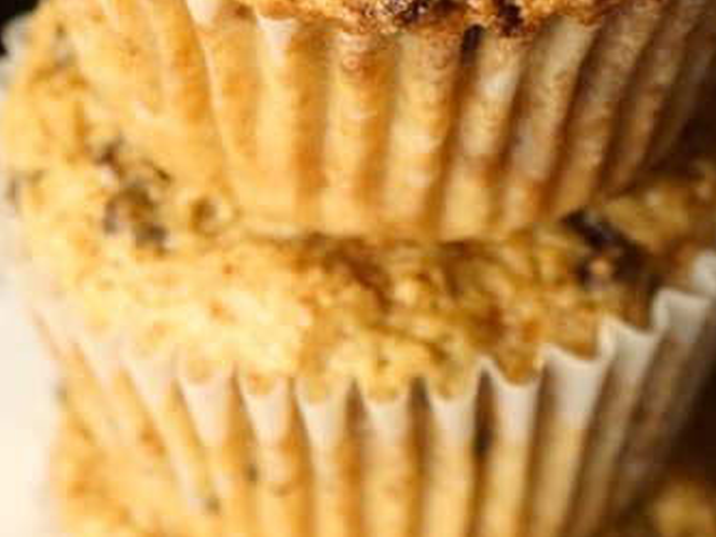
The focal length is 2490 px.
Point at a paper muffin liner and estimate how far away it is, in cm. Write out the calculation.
Location: (389, 98)
Edges: (85, 72), (686, 117)
Apparent size = sqrt((686 - 85)^2 + (117 - 72)^2) = 603 px
True size ≈ 5.2 cm
Distance = focal length * true size / apparent size = 2490 * 5.2 / 603 = 21.5 cm
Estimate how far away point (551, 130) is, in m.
0.21
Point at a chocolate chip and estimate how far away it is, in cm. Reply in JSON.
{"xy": [602, 251], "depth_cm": 23.2}
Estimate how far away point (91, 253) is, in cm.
23.1
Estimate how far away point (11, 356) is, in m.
0.30
